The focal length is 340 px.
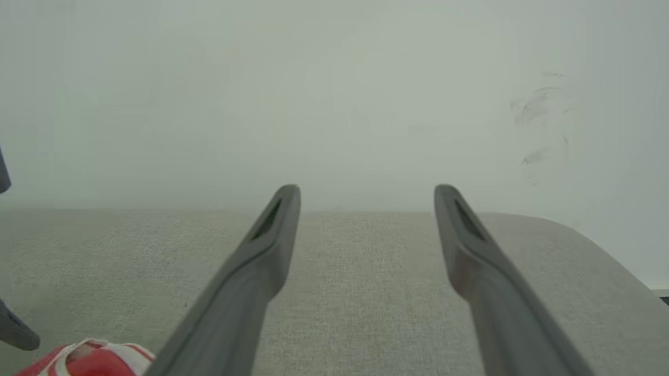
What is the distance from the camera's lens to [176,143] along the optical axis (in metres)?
0.591

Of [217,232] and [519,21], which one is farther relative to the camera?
[519,21]

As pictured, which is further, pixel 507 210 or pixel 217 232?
pixel 507 210

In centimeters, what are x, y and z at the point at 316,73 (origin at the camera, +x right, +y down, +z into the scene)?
(-2.9, -18.3, 53.2)

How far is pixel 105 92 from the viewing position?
56.1 centimetres

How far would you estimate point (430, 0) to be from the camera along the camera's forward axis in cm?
48.0

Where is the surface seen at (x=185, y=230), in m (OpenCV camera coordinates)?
(-0.168, 0.047, 0.397)

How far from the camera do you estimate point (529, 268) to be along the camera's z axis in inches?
13.08

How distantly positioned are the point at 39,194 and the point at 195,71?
1.280 ft

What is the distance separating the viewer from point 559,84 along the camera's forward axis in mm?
517

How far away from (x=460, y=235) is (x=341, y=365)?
18.9 cm

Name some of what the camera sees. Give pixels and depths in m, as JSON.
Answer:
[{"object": "wall", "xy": [364, 69], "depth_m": 0.526}]

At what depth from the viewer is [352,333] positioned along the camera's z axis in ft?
0.847

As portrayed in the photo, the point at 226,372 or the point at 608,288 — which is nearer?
the point at 226,372

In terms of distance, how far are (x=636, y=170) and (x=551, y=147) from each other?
0.181m

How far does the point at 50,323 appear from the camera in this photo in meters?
0.267

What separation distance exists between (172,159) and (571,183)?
0.719 m

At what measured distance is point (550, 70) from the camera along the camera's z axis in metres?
0.509
